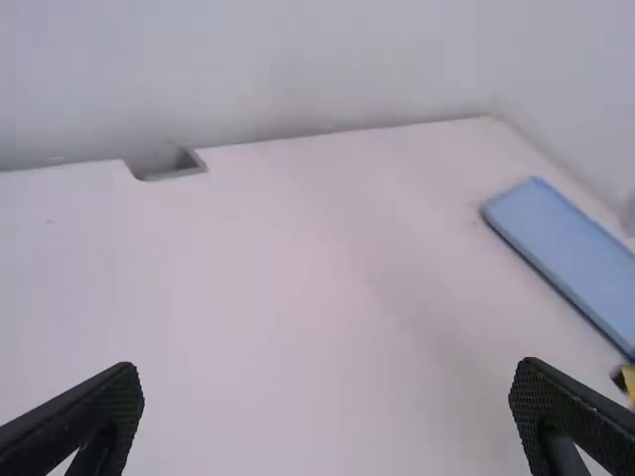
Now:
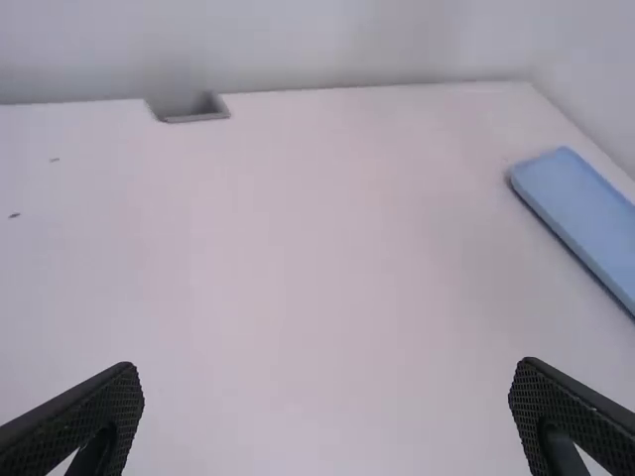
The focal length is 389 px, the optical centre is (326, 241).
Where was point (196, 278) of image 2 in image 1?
[174, 334]
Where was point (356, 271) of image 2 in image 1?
[334, 315]
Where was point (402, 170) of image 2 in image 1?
[376, 211]
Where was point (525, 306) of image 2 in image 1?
[504, 338]
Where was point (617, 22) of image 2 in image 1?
[569, 62]
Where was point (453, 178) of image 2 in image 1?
[427, 215]
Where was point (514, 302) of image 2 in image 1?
[493, 335]
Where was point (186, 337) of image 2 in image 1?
[163, 396]
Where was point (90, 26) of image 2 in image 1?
[69, 97]
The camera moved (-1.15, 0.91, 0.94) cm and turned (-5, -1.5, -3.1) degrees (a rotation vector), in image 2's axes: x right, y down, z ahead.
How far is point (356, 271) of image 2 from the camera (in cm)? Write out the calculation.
Same point in image 1: (334, 315)
Lens distortion: small
Corrected for the turn = (334, 315) rotated by (5, 1.5, 3.1) degrees = (341, 281)
Disparity in x = 341 - 356 = -15 px
Pixels from centre = 341 - 326 = 15 px
Depth = (focal length * move right - pixels from centre * move ahead) / disparity = (389 * (-1.15) - 15 * 0.94) / (-15) = (-447.35 - 14.1) / (-15) = -461.45 / (-15) = 30.8 cm
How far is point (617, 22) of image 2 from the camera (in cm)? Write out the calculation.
Same point in image 1: (569, 62)
Lens distortion: small
Corrected for the turn = (569, 62) rotated by (5, 1.5, 3.1) degrees = (606, 30)
Disparity in x = 606 - 617 = -11 px
Pixels from centre = 606 - 326 = 280 px
Depth = (focal length * move right - pixels from centre * move ahead) / disparity = (389 * (-1.15) - 280 * 0.94) / (-11) = (-447.35 - 263.2) / (-11) = -710.55 / (-11) = 64.6 cm
